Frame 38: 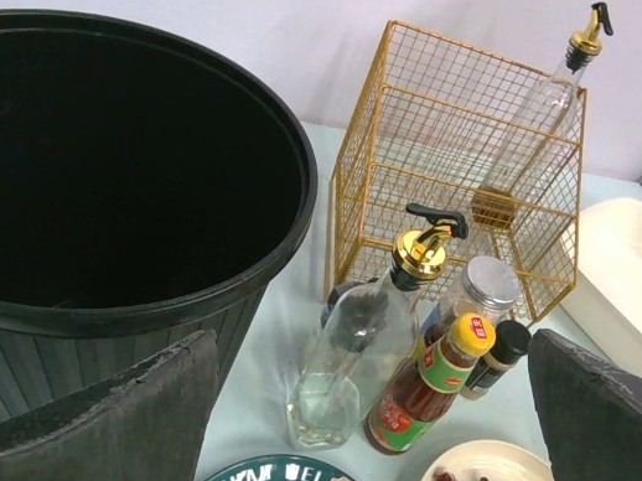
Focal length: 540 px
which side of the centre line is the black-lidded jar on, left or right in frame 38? right
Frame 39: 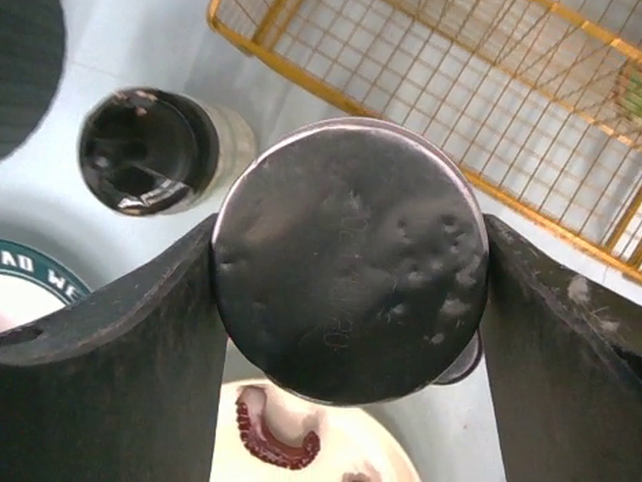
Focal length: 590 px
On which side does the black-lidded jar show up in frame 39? left
